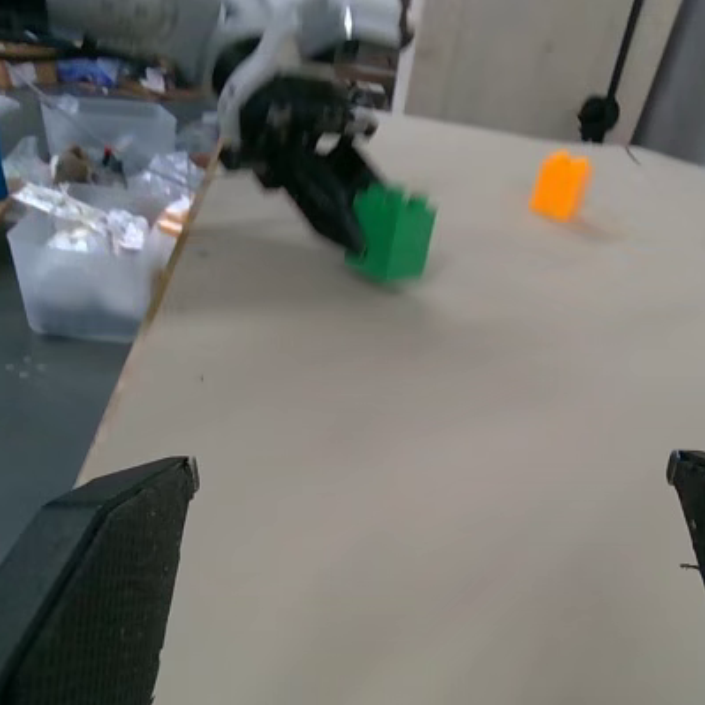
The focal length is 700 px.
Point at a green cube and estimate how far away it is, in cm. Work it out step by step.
Position in the image: (398, 221)
Edges: (380, 284), (398, 190)
Apparent span = √((398 - 380)² + (284 - 190)²) = 96 px
Actual span ≈ 4.9 cm
Depth = focal length · actual span / apparent span = 700 · 4.9 / 96 = 35.7 cm
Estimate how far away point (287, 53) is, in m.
0.353
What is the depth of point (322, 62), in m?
0.362
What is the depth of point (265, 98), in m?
0.351
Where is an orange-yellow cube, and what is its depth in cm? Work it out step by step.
Position in the image: (562, 182)
Edges: (550, 218), (571, 156)
Apparent span = √((571 - 550)² + (218 - 156)²) = 65 px
Actual span ≈ 4.8 cm
Depth = focal length · actual span / apparent span = 700 · 4.8 / 65 = 51.7 cm
